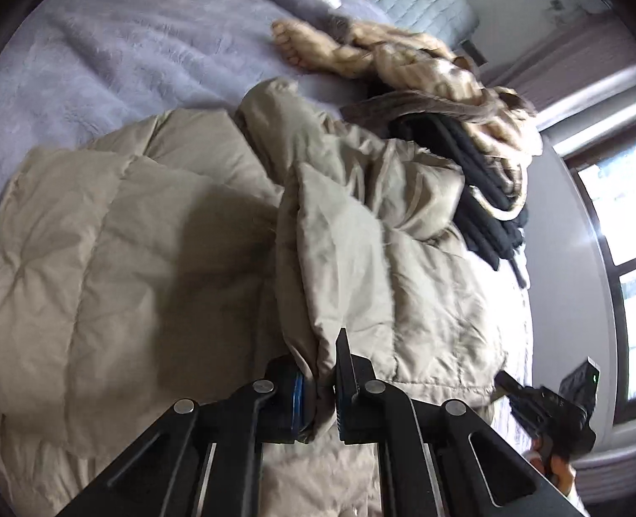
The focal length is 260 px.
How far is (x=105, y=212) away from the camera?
10.4 cm

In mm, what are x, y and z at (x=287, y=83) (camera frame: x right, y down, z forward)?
(-27, -154, 189)

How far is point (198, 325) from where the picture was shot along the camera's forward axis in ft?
0.392

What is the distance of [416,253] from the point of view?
21.8 centimetres

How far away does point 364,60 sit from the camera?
0.352 m

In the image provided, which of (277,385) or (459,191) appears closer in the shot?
(277,385)

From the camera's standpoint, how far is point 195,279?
126 mm

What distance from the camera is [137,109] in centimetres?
17.2

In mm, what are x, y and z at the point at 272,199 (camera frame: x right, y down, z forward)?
(-30, -39, 168)

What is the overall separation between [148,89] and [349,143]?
8.65 inches

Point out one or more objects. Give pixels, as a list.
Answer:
- bed (108, 65)

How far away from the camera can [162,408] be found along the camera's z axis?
9.2 cm

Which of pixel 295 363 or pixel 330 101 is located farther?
pixel 330 101

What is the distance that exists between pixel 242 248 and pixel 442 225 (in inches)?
8.22

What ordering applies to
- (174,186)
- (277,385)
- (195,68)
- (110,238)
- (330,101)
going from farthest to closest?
(330,101) → (195,68) → (174,186) → (110,238) → (277,385)

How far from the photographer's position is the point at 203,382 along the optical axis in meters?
0.107

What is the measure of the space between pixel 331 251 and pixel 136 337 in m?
0.106

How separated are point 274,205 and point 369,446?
0.612ft
